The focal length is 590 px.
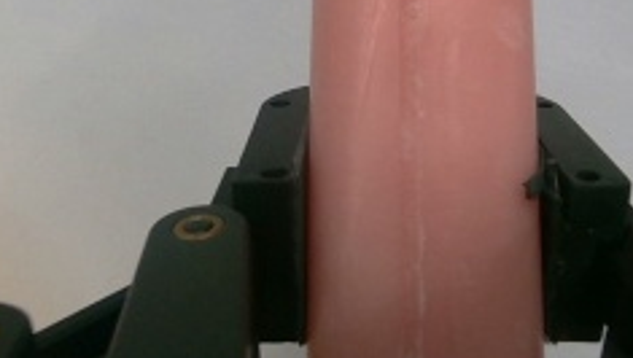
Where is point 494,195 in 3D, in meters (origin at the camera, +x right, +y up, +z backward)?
(0.023, -0.002, -0.075)

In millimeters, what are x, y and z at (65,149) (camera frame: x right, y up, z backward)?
(-78, 9, -190)

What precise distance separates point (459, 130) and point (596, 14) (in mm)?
156

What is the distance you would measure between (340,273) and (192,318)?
0.074 feet

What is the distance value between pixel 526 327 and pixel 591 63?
5.90 inches

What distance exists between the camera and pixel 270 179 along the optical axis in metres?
0.080

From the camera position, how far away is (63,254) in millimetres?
183

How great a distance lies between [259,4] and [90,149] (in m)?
0.073

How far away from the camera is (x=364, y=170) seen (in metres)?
0.077

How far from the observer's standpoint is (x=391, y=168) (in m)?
0.075

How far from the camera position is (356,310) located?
77 millimetres

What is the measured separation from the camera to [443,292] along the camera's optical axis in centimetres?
7.3

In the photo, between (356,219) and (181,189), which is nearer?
(356,219)

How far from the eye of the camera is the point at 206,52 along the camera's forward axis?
7.76 inches

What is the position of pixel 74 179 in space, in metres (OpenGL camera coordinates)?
(-0.074, 0.000, -0.188)

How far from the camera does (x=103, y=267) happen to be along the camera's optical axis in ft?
0.598

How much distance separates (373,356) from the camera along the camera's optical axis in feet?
0.247

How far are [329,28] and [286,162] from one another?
2.0 cm

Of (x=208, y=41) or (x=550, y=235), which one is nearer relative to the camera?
(x=550, y=235)

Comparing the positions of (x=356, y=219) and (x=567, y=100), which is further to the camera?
(x=567, y=100)

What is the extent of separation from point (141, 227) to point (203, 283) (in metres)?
0.124
